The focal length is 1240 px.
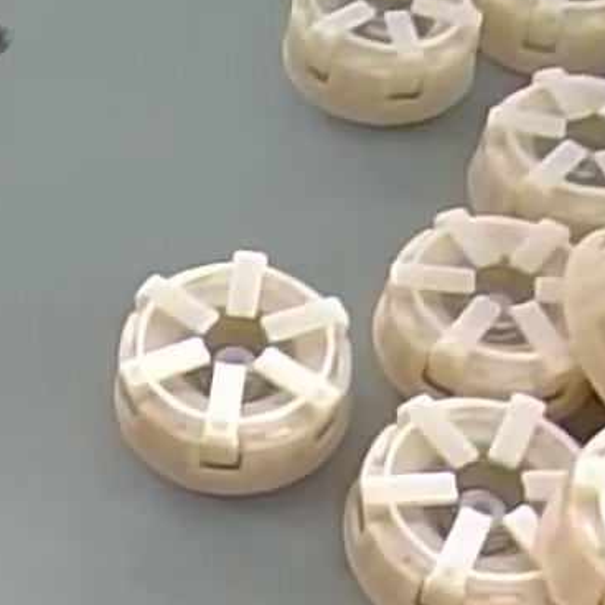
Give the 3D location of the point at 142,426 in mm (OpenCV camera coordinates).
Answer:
(-42, 32, 320)

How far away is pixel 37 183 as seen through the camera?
560 millimetres

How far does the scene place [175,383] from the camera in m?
0.319

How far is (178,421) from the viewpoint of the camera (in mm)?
313

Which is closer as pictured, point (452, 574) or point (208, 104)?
point (452, 574)

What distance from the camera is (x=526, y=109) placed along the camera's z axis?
38.2cm

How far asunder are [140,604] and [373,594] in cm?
5.9

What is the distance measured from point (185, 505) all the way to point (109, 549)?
23 mm

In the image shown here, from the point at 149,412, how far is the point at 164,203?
10.61 inches

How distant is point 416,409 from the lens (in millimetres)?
316

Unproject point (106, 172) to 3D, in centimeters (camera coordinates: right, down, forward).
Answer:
(-8.7, -5.7, 55.4)

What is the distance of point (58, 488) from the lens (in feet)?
1.070

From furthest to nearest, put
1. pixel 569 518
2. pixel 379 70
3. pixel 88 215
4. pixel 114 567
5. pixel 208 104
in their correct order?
pixel 88 215, pixel 208 104, pixel 379 70, pixel 114 567, pixel 569 518

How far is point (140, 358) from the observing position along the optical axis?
0.321m

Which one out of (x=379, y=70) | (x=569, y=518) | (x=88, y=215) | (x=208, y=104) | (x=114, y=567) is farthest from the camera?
(x=88, y=215)

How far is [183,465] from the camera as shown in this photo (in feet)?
1.048

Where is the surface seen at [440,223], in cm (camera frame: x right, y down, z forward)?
(3.9, -2.2, 35.6)

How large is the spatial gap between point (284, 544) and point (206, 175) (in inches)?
10.52

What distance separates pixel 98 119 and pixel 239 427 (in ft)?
0.804

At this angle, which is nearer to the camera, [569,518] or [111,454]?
[569,518]

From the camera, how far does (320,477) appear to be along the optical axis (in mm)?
329

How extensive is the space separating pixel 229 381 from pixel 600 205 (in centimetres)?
12.4

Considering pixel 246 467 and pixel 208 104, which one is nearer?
pixel 246 467
